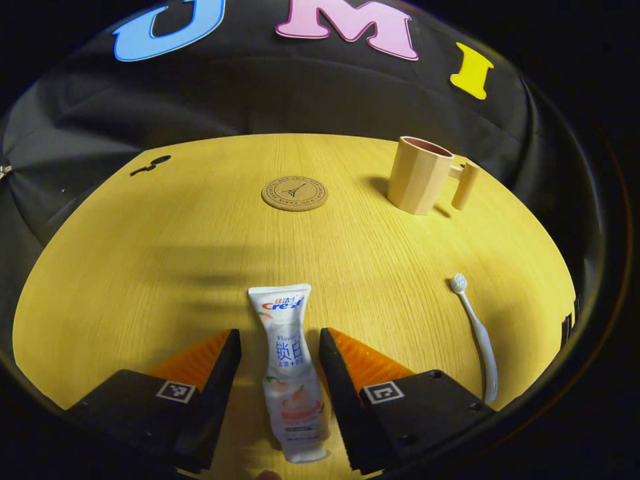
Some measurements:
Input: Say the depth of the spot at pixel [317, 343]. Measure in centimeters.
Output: About 14.2 centimeters.
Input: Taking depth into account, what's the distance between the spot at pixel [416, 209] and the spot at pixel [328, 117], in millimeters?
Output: About 384 millimeters.
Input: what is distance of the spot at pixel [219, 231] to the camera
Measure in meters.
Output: About 0.215 meters.
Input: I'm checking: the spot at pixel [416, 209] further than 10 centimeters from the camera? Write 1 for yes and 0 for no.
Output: 1
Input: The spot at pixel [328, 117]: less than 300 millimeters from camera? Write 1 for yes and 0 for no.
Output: 0
